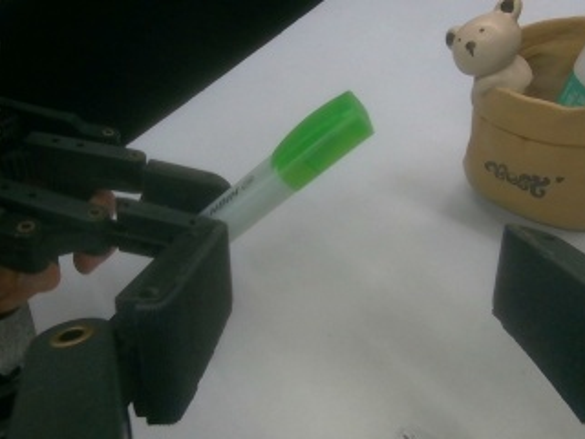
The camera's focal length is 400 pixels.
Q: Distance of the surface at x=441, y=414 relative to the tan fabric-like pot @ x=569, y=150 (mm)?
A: Close to 123 mm.
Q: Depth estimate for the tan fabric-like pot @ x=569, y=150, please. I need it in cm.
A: Roughly 15.6 cm.
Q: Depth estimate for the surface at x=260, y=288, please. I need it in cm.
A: 24.7 cm.
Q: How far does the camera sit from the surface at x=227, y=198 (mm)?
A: 180 mm.
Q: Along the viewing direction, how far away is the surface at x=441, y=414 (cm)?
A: About 16.3 cm from the camera.
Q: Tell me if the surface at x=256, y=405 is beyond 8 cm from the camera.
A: yes
